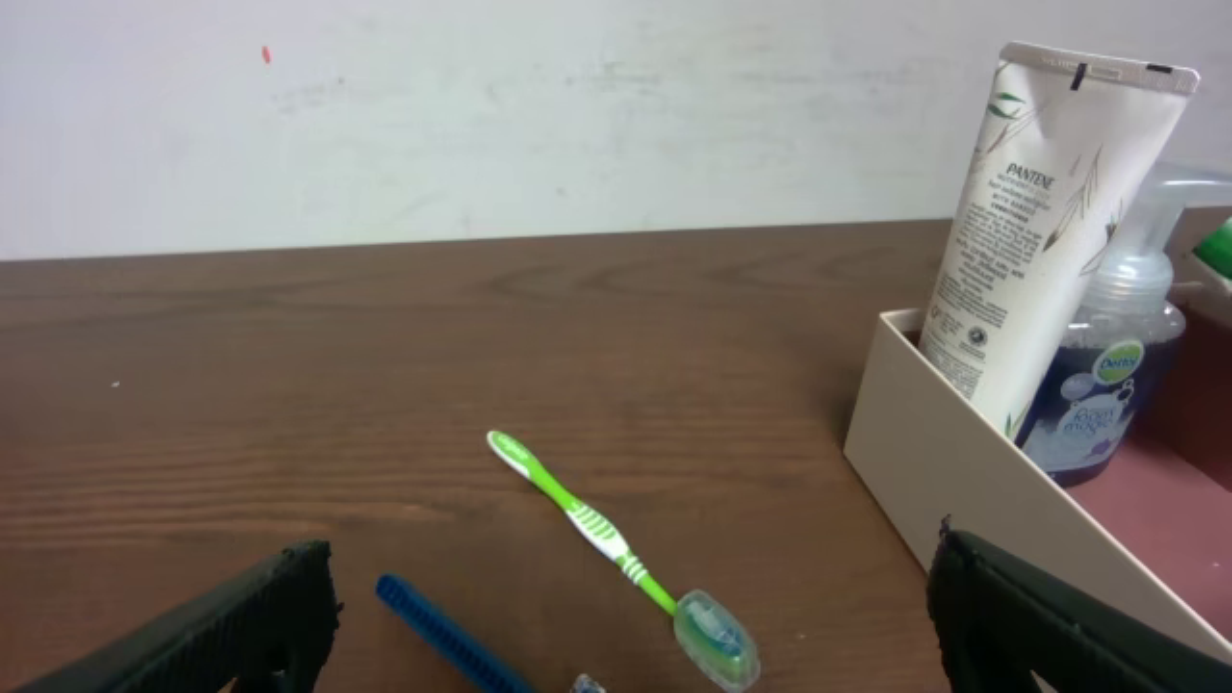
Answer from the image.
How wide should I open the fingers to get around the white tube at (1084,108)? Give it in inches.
Close to 2.2 in.
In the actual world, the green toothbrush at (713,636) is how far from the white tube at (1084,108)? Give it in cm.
It comes to 22.6 cm.
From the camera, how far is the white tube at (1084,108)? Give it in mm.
Approximately 207 mm.
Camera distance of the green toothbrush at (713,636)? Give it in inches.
Roughly 9.3 in from the viewpoint.
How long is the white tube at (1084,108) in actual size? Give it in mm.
close to 123 mm
